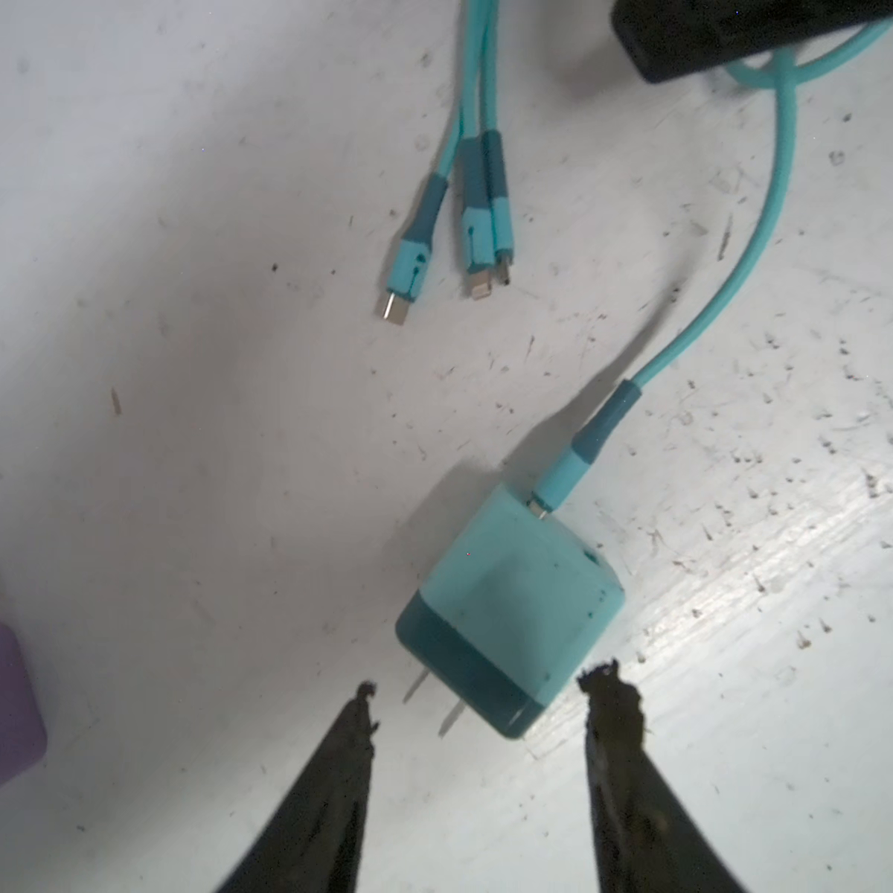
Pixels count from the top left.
Measure how far the teal cube-shaped plastic charger plug at (508, 611) is from the gripper's fingertips. (in cm) No need to be exact. Say it as you would aloud.
Answer:
three centimetres
